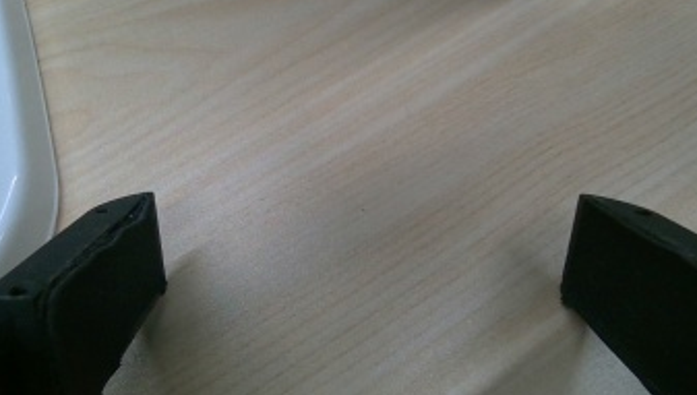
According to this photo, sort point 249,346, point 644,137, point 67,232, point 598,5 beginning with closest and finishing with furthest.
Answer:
point 67,232
point 249,346
point 644,137
point 598,5

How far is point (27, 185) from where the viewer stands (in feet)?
0.35

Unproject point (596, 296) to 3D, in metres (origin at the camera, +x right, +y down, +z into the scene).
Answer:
(0.045, 0.018, 0.084)

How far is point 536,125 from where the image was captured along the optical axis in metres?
0.12

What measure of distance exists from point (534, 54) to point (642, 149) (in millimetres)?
40

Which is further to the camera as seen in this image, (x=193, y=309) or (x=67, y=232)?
(x=193, y=309)

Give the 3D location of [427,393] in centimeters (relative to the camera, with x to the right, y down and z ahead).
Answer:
(1.6, 4.1, 9.5)

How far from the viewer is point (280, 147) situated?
4.67 inches

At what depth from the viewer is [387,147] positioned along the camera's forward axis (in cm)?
12.0

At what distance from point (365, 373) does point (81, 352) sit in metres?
0.06

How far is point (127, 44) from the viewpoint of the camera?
13.2cm

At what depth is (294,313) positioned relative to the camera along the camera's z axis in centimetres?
10.1

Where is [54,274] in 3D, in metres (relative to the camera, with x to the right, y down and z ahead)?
(-0.040, 0.010, 0.059)

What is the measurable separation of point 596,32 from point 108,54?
14.9 cm

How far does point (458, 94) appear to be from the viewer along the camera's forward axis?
0.13 m

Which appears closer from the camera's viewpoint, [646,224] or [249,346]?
[646,224]

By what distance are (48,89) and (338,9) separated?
9.0cm

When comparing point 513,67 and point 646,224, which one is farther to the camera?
point 513,67

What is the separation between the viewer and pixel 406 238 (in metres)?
0.11

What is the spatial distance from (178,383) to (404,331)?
0.05 meters

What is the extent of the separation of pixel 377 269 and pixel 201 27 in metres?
0.09

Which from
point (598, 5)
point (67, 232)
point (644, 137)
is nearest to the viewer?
point (67, 232)

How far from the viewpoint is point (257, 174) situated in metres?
0.12
